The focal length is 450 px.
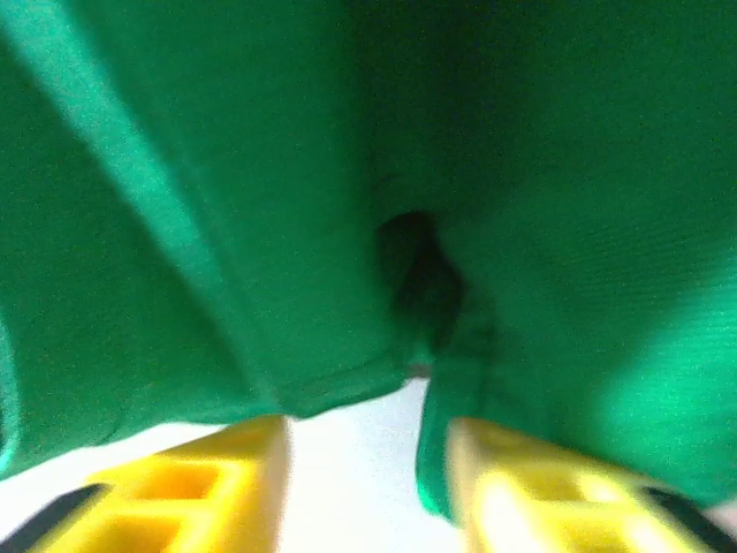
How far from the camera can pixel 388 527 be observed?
160 mm

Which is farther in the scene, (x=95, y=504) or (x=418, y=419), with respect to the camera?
(x=418, y=419)

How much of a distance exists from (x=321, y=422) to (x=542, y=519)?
5.23 inches

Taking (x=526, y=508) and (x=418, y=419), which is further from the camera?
(x=418, y=419)

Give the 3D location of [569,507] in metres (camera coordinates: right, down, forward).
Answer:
(0.027, 0.031, 0.060)

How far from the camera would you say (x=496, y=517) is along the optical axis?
6.4cm

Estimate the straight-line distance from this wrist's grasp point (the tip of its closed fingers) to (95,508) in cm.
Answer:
5.1

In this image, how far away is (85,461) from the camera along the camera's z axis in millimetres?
176

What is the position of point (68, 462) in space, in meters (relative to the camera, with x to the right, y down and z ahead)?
(-0.117, 0.073, 0.176)

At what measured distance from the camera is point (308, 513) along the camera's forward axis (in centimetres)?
16.3

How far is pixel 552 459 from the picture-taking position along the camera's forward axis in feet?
0.24

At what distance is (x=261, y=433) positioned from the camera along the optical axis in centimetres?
8.2

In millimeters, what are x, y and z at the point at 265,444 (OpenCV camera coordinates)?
(-17, 29, 77)

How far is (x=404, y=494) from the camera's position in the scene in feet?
0.54

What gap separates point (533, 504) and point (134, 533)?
5.4 cm

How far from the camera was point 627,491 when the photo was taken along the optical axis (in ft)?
0.21

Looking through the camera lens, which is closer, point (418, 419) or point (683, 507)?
point (683, 507)

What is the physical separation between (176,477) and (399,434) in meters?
0.12

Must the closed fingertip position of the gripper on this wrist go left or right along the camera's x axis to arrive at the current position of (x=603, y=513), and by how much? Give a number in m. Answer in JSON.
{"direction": "right", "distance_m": 0.030}

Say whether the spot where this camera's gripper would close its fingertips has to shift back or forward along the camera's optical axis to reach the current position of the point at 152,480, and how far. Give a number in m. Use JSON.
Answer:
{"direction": "back", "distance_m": 0.027}

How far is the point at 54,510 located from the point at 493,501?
6.0 centimetres

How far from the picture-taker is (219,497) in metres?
0.06

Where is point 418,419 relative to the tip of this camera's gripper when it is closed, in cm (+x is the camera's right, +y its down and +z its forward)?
(1.9, 2.3, 8.6)

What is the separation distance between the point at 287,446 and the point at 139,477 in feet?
0.10
